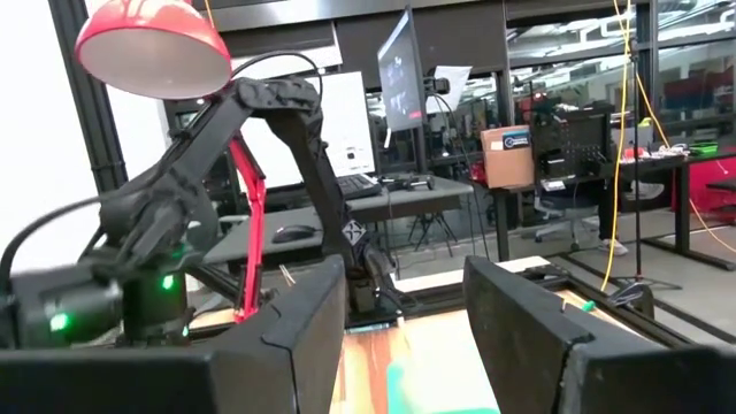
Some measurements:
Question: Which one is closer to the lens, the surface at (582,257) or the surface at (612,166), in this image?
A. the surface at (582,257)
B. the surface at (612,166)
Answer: B

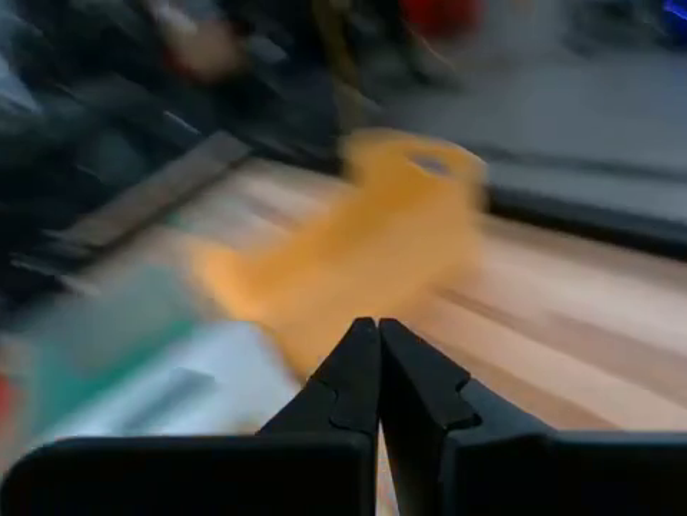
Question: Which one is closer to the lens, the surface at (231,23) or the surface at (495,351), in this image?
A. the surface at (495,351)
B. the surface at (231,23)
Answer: A

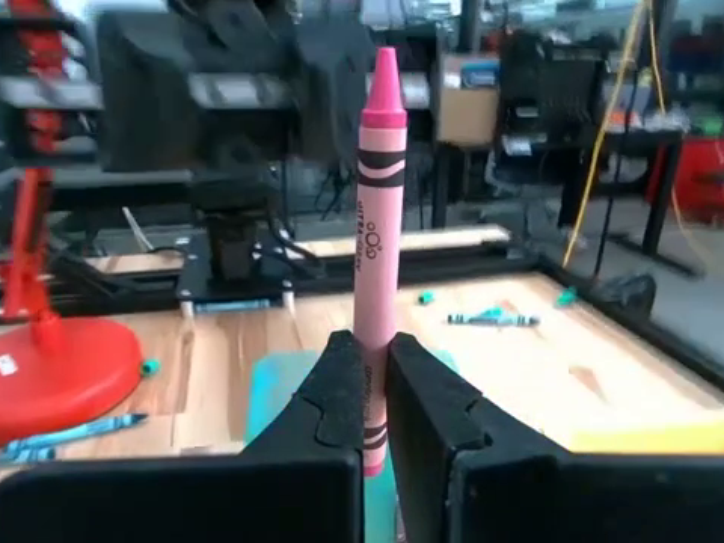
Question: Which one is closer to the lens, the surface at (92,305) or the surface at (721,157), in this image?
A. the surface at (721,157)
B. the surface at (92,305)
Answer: B

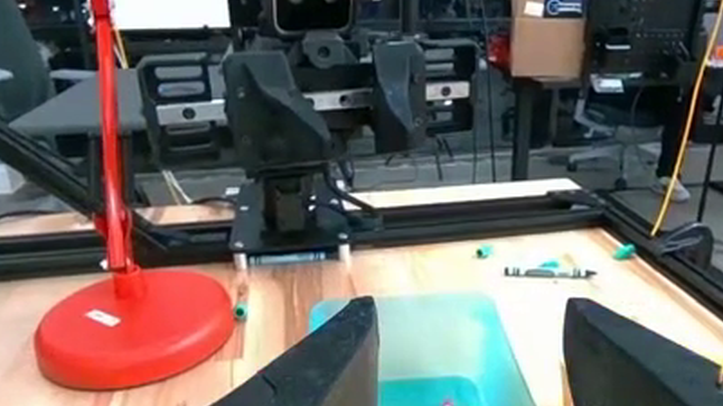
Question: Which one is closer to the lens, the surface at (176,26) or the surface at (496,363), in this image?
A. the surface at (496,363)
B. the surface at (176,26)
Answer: A

